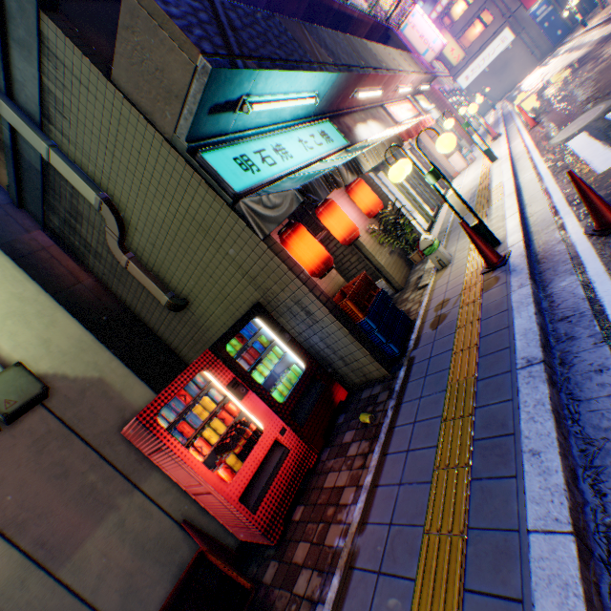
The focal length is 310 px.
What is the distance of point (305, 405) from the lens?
4391 mm

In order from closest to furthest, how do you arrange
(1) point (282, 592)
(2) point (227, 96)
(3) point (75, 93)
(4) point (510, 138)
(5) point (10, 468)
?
1. (1) point (282, 592)
2. (5) point (10, 468)
3. (2) point (227, 96)
4. (3) point (75, 93)
5. (4) point (510, 138)

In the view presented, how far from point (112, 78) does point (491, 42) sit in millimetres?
47209

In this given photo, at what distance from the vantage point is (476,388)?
2.95m

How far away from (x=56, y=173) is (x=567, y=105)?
14276 millimetres

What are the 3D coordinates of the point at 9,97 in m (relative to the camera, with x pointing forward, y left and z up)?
(4.82, 4.68, 3.28)

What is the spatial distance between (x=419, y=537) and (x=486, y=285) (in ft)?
11.0

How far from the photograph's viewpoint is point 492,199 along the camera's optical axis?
24.0 ft

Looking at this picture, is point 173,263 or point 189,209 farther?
point 173,263

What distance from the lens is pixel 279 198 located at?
380cm

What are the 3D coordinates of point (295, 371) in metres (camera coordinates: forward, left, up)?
(4.70, 0.15, -1.02)

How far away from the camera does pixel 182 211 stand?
15.0ft

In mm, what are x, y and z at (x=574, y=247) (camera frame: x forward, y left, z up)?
(3877, -3411, 733)

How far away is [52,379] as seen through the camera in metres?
3.61

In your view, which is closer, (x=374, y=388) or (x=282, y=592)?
(x=282, y=592)

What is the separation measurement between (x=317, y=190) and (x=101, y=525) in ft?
15.0

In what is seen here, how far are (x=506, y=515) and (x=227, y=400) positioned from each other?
3085mm

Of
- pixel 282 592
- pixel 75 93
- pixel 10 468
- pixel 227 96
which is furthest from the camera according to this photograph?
pixel 75 93

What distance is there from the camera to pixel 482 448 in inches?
94.7

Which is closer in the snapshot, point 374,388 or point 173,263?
point 374,388

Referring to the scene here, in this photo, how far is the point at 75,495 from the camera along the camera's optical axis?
129 inches

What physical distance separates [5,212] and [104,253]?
241 cm

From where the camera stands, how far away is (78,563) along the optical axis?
3066 millimetres
